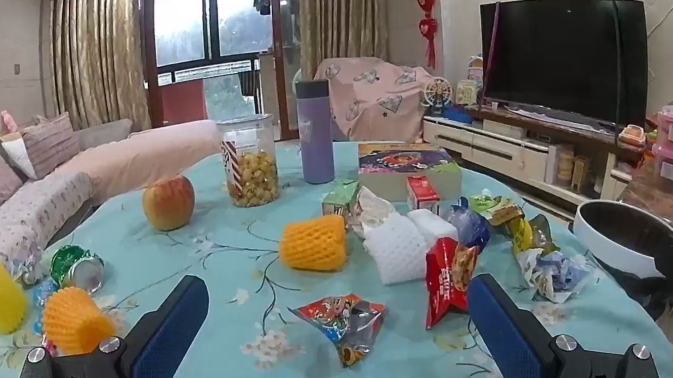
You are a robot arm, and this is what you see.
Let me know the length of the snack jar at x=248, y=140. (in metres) 0.160 m
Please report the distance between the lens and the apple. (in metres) 0.469 m
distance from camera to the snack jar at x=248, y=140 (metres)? 0.529 m
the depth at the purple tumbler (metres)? 0.570 m
